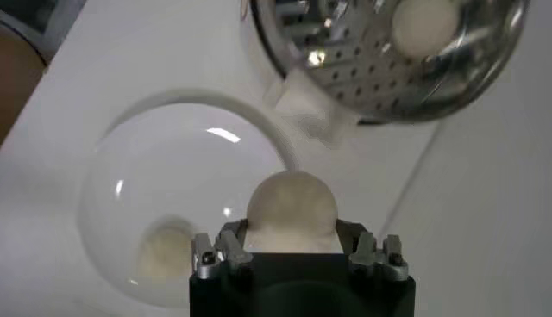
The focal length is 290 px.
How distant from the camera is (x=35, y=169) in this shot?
0.391 metres

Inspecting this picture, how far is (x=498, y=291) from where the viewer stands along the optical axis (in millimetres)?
638

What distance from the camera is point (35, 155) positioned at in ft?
1.279

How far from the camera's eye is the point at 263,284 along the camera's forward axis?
0.139 metres

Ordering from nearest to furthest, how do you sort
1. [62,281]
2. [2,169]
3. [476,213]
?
[2,169] → [62,281] → [476,213]

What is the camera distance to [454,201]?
583mm

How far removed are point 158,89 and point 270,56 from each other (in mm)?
201

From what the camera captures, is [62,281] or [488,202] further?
[488,202]

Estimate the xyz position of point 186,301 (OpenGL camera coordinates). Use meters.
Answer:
(-0.146, -0.221, -0.448)

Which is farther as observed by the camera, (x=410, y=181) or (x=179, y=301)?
(x=410, y=181)

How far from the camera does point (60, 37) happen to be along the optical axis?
32.66 inches

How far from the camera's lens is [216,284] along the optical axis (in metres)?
0.138

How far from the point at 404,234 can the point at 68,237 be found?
1.877 ft

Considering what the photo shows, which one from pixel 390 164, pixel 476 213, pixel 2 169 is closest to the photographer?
pixel 2 169

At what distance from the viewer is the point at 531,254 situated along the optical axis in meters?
0.653

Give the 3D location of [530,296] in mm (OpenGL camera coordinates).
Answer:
(590, -316, -667)

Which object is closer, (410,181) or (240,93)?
(240,93)

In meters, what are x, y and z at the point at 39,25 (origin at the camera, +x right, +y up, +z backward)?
(-0.694, 0.395, -0.822)

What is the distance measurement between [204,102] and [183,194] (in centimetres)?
14.5

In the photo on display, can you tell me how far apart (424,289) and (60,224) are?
0.664m

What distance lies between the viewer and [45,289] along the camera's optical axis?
16.17 inches

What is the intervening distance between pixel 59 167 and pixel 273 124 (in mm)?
318

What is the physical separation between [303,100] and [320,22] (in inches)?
4.08
